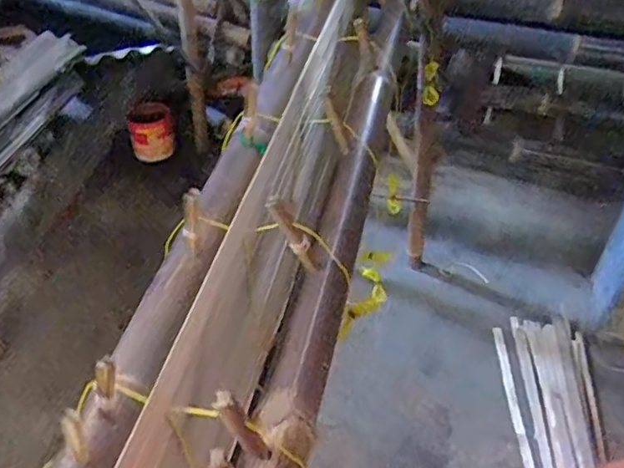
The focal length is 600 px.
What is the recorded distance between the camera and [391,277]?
5.043 ft

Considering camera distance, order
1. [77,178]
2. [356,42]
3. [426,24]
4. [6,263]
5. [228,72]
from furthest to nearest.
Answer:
[228,72] → [77,178] → [6,263] → [426,24] → [356,42]

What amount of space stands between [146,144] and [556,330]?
1289 millimetres

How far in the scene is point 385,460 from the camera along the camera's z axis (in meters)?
1.336

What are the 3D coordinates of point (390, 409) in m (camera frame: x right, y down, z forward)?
(0.178, 0.400, 1.361)

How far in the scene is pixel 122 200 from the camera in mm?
1886

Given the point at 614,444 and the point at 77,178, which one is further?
the point at 77,178

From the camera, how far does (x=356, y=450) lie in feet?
4.389

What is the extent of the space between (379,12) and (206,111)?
125.2 cm

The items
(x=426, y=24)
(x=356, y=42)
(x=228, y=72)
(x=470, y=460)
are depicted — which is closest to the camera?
(x=356, y=42)

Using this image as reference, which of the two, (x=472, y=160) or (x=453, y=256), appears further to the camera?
(x=472, y=160)

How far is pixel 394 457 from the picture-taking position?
1337 mm

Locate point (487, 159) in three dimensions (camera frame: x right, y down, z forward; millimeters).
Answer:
(544, -232, 1865)

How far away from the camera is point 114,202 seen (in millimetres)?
1824

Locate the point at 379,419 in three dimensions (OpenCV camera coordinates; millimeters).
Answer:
(153, 422, 1357)

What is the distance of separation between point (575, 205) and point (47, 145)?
4.937 feet

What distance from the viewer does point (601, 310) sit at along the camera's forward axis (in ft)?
5.034

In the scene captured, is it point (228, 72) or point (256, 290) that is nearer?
point (256, 290)

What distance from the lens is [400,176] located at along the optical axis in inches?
61.86

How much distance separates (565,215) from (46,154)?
1.503 m

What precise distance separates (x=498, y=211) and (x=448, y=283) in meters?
0.338

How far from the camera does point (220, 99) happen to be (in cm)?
203.9

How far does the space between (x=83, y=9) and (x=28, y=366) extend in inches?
46.81
